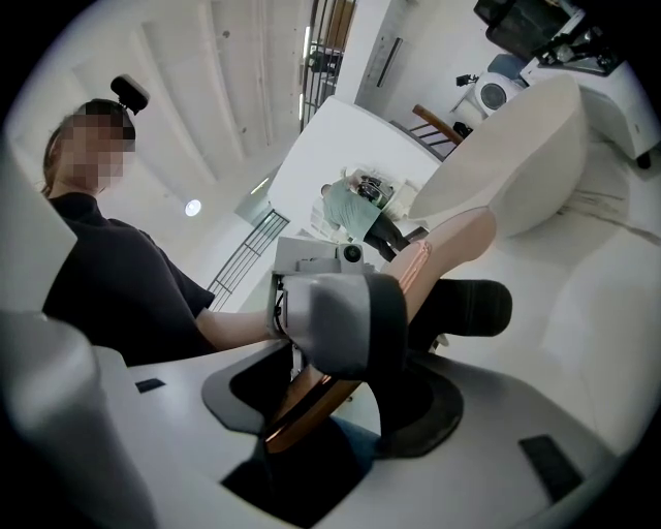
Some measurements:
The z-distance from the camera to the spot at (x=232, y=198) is 4.956 meters.
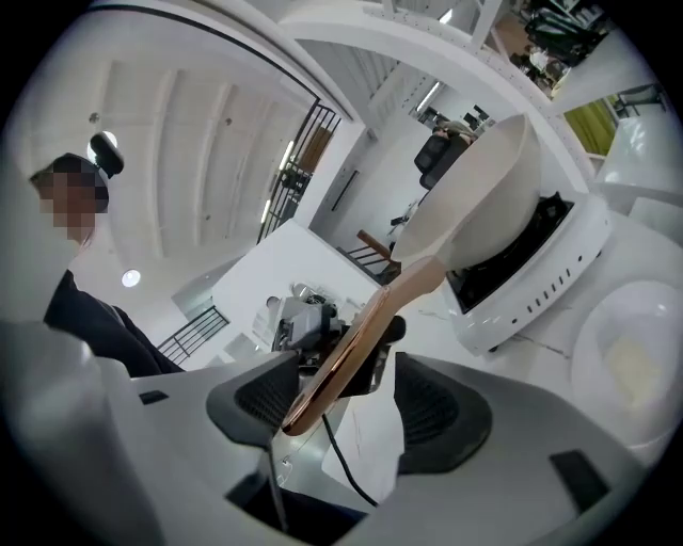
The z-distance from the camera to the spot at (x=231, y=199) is 5.042 meters.
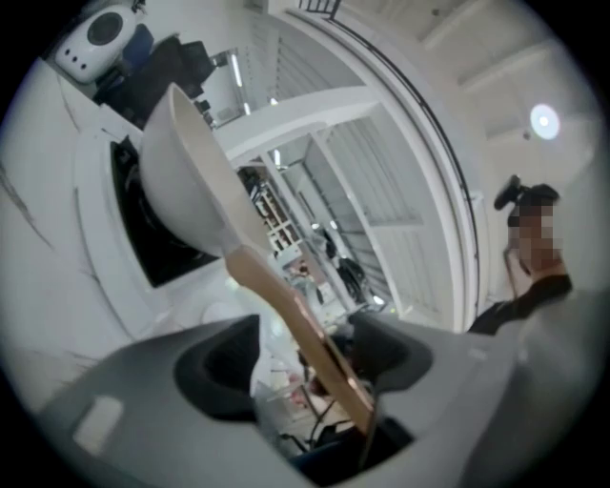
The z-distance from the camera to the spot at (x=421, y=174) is 1.062 meters.
